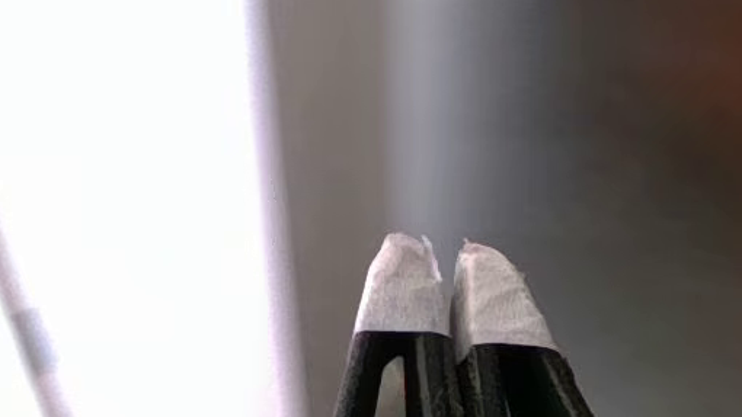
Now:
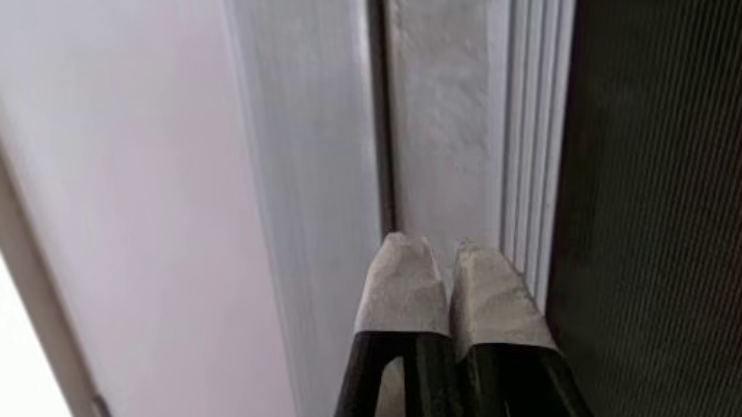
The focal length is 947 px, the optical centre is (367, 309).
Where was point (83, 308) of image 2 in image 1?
[26, 203]
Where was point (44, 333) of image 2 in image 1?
out of view
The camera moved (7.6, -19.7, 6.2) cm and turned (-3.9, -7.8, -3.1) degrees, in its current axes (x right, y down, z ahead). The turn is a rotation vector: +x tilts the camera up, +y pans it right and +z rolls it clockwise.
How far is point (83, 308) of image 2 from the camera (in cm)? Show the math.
Match in image 1: (26, 203)
Lens distortion: small
With the camera's turn undone = (26, 203) rotated by (3.9, 7.8, 3.1) degrees = (171, 128)
Disparity in y = 128 − 308 = -180 px
Pixels from centre = 128 − 309 = -181 px
Depth = (focal length × move down − pixels from centre × move ahead) / disparity = (947 × (-19.7) − (-181) × 6.2) / (-180) = (-18655.9 − (-1122.2)) / (-180) = -17533.7 / (-180) = 97.4 cm
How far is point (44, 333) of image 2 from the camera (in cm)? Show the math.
Match in image 1: out of view, so can't triangulate
Estimated depth ≈ 104.1 cm
